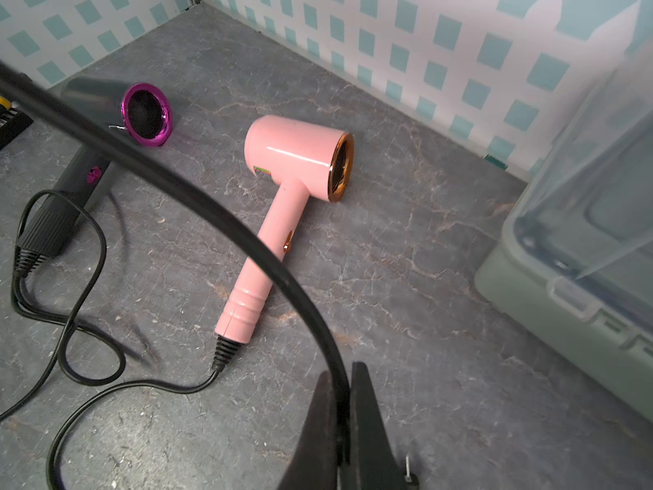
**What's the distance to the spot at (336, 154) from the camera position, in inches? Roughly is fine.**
11

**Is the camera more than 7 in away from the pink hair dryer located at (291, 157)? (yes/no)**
yes

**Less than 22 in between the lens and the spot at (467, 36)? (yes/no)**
yes

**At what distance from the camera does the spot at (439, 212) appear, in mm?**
318

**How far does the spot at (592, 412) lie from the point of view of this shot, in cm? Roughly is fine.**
23

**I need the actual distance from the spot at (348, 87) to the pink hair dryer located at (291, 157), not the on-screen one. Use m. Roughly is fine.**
0.21

